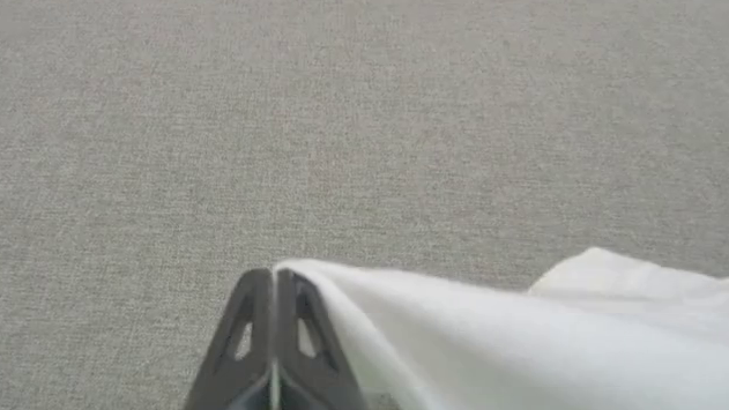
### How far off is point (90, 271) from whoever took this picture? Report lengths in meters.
0.194 m

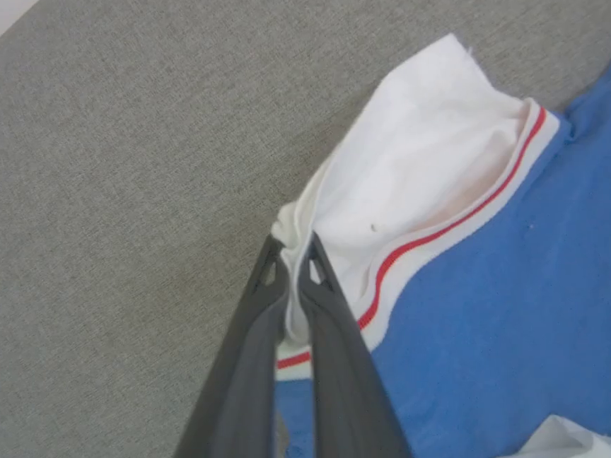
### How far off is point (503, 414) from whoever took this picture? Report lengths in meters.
0.176 m

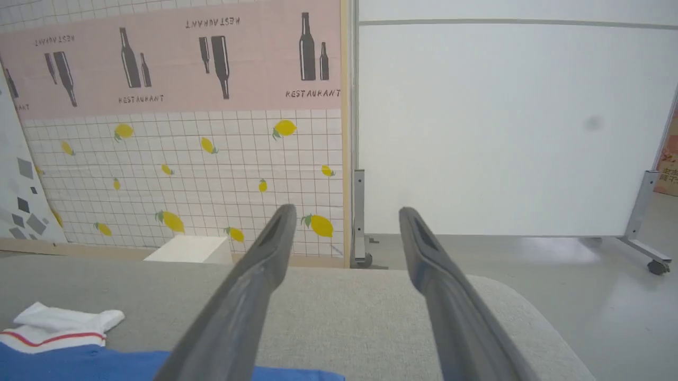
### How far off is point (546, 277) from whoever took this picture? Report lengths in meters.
1.008 m

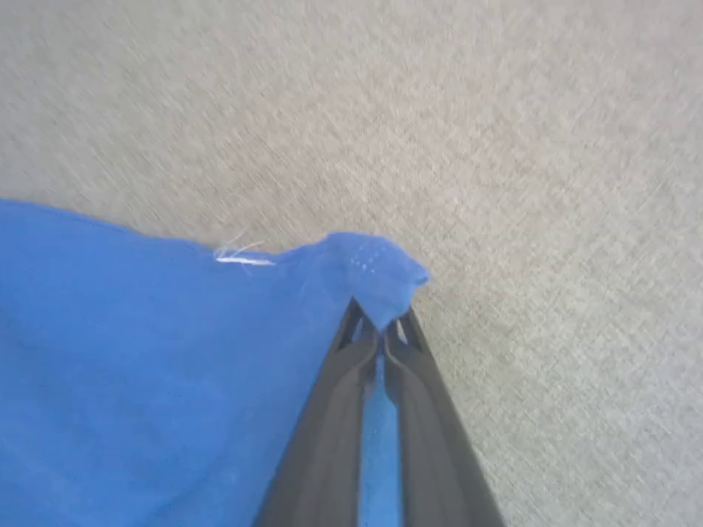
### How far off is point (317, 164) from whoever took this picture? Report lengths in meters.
0.157 m

